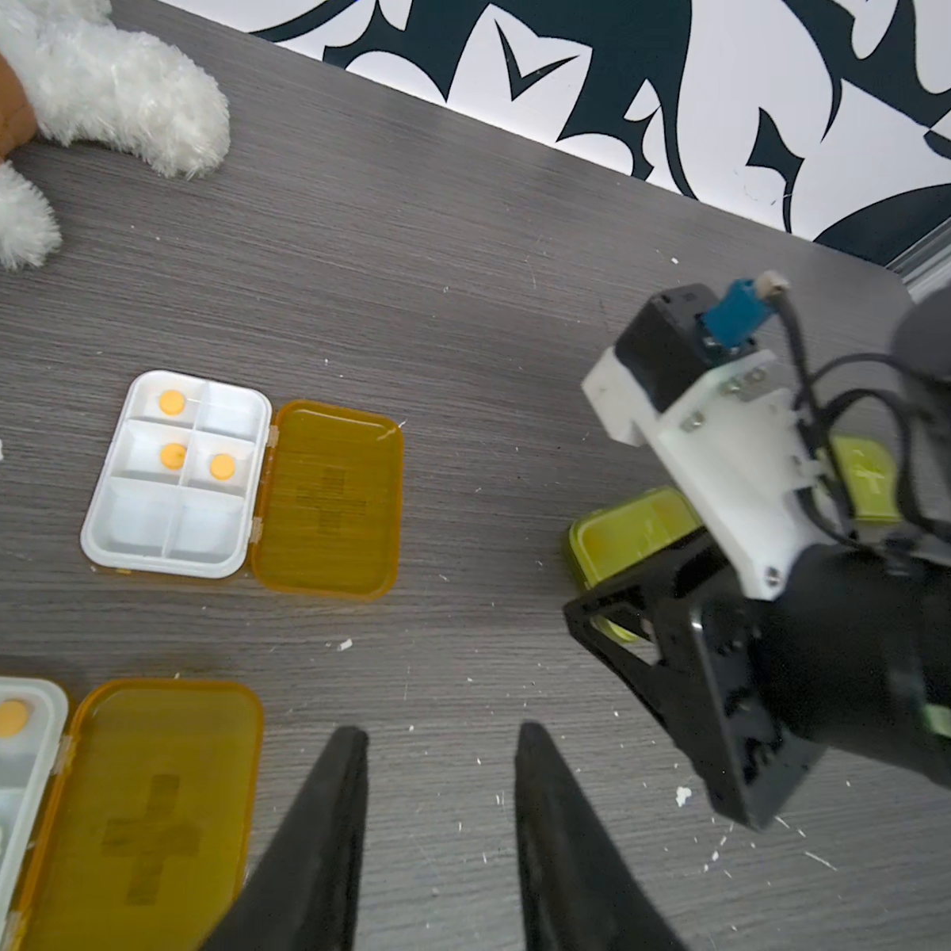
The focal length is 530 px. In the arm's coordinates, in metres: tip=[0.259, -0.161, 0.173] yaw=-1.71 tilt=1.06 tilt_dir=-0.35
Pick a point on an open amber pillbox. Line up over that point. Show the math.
Open amber pillbox: pixel (26, 823)
Going straight down, the gripper lands at: (293, 787)
Error right in the picture ≈ -0.090 m
Error up in the picture ≈ -0.012 m
Picture right, in the arm's axes = (cos(yaw), sin(yaw)) = (cos(-1.71), sin(-1.71)) = (-0.139, -0.990)
Picture up, in the arm's axes = (-sin(yaw), cos(yaw)) = (0.990, -0.139)
Move = error right × picture right + error up × picture up = -0.090 × (-0.139, -0.990) + (-0.012) × (0.990, -0.139) = (0.001, 0.091) m
Goal = tip + move = (0.259, -0.161) + (0.001, 0.091) = (0.260, -0.070) m
Length of the move = √(0.001² + 0.091²) = 0.091 m
Already lined up (within 0.02 m)? 0.091 ≥ 0.02, so no
